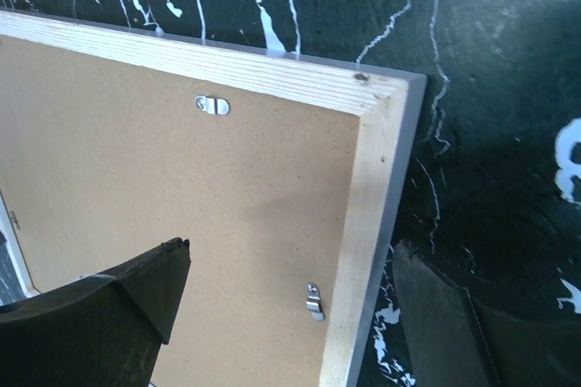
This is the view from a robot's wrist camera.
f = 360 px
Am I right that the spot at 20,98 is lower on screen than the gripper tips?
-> no
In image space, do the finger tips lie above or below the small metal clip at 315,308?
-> above
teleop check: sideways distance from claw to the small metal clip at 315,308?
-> 12 mm to the right
